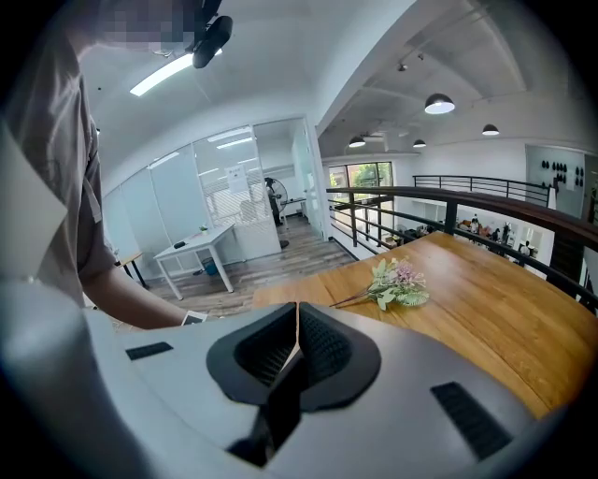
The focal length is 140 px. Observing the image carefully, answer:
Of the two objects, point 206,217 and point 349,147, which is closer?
point 206,217

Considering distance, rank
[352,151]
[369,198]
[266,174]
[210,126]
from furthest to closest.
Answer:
[369,198]
[352,151]
[266,174]
[210,126]

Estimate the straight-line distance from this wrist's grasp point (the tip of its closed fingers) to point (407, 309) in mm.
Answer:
378

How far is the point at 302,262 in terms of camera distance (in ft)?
6.856

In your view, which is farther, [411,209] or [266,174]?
[411,209]

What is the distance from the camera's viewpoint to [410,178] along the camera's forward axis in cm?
466.7

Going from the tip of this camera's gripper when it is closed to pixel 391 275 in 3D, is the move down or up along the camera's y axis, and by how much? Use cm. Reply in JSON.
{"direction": "down", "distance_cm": 6.0}

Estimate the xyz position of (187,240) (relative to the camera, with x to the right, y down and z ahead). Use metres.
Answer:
(-1.701, 0.077, 1.824)

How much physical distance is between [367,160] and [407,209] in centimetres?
244.7

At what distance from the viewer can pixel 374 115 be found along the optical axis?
2949mm

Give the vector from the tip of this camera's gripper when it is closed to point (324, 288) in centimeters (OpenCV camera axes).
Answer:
(9.3, 12.5, 35.1)

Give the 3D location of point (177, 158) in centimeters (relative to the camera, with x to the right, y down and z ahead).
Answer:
(-209.7, -133.7, 181.6)

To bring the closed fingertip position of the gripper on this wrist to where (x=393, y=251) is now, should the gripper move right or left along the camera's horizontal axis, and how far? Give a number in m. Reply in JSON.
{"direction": "right", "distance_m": 0.432}

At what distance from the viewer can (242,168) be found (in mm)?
2085

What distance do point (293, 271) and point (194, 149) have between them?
2568mm

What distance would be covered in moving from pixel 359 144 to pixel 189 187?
4204 millimetres

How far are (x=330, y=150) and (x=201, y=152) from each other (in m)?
3.284

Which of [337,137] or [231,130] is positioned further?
[337,137]

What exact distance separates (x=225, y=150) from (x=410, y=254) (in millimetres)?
2645

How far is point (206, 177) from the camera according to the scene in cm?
201.7

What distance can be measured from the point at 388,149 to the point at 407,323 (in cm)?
485.1

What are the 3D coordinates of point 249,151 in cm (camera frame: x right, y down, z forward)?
(-81.0, -136.8, 201.5)

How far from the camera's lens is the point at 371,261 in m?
0.538

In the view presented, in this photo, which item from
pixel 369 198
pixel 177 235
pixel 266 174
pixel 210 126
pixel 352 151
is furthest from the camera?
pixel 369 198

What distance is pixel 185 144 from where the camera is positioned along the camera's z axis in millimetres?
1734

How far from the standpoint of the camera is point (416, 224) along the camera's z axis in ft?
14.102

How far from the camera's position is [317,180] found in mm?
2292
